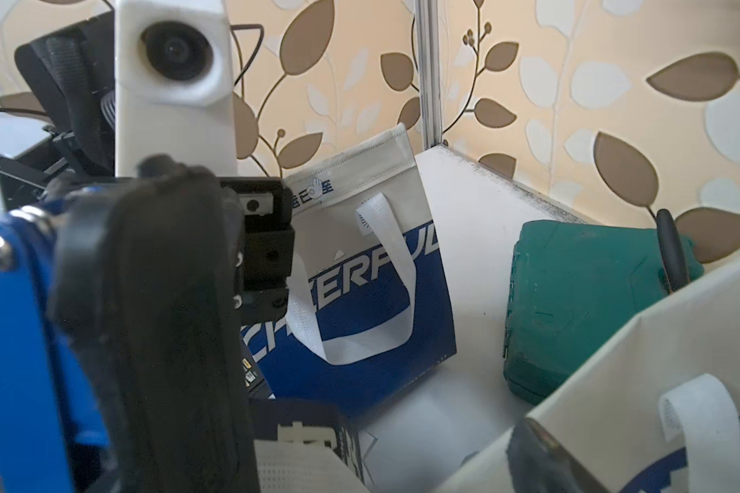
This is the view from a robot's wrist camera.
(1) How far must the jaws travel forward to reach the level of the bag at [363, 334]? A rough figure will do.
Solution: 21 cm more.
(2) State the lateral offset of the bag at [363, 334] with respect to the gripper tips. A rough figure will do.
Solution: 2 cm right or so.
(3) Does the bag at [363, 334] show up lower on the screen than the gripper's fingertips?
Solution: No.
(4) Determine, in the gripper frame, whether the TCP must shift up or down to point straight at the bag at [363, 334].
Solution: You'd move down.
